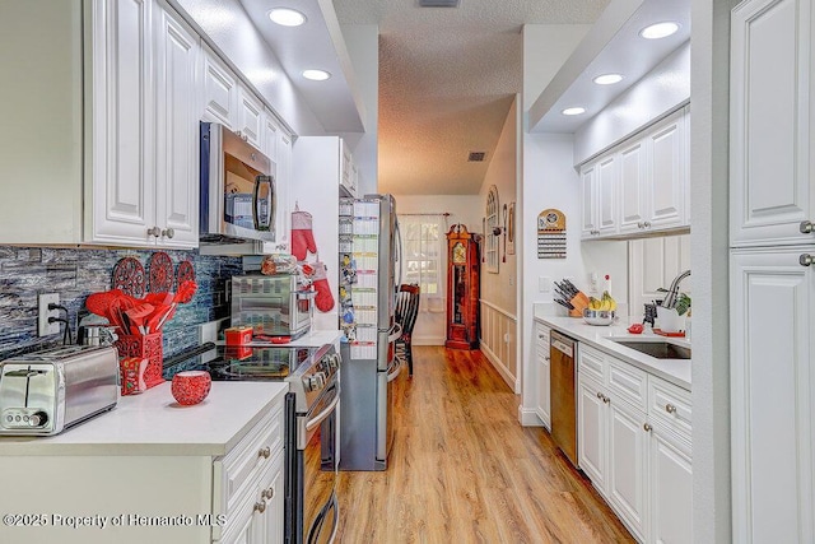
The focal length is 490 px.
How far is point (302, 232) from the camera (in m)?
2.953
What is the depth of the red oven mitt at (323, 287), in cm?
297.3
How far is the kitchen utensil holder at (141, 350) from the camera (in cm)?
155.1
